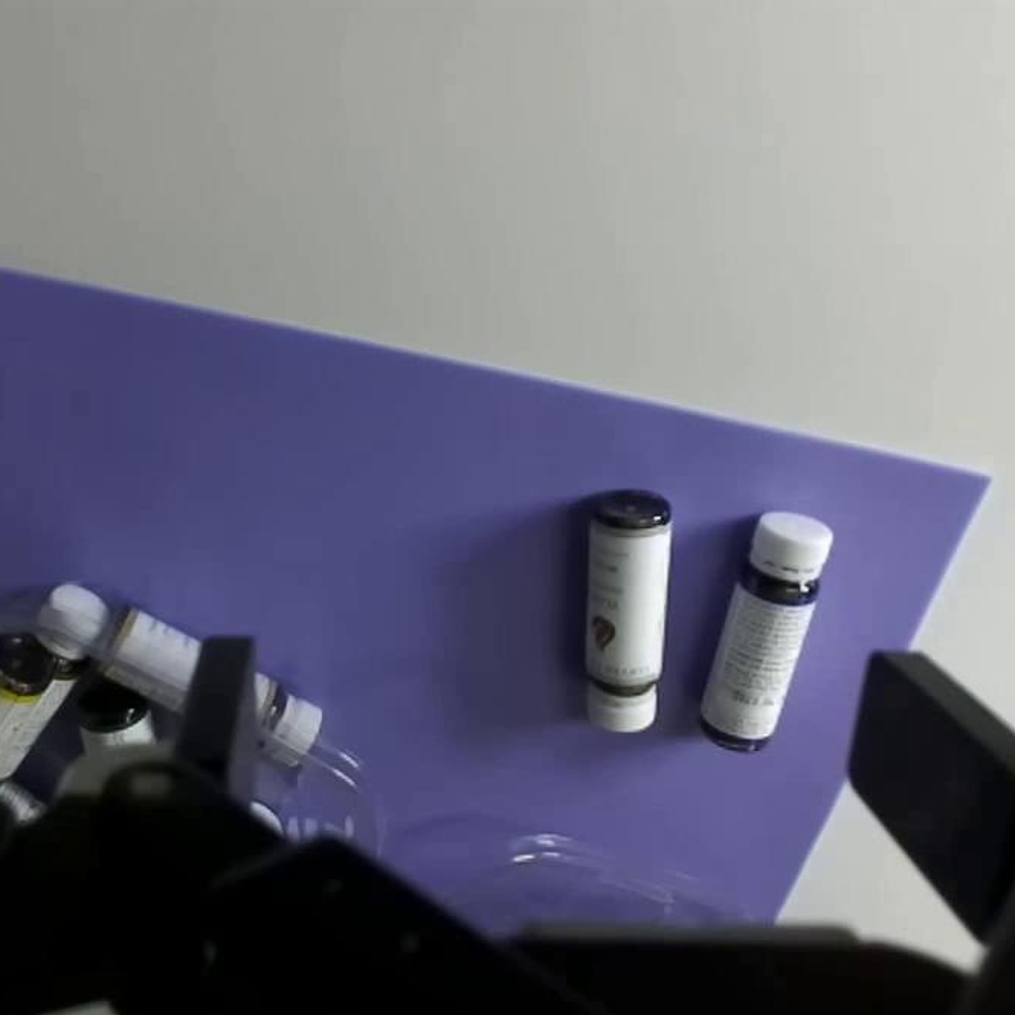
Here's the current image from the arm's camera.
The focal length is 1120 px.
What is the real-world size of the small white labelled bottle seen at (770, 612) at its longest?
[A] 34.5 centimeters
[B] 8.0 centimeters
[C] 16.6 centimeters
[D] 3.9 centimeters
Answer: B
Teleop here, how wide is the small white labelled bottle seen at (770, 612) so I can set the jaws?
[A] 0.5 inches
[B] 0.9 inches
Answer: B
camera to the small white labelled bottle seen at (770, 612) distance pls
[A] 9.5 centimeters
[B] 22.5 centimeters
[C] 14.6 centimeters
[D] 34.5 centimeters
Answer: D
